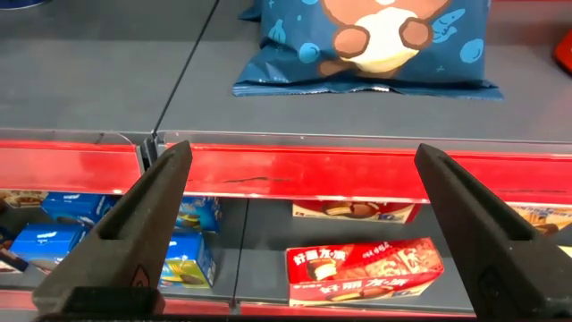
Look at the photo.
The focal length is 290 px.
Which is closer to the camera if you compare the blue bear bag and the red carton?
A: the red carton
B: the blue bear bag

B: the blue bear bag

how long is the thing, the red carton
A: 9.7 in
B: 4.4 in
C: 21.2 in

A: 9.7 in

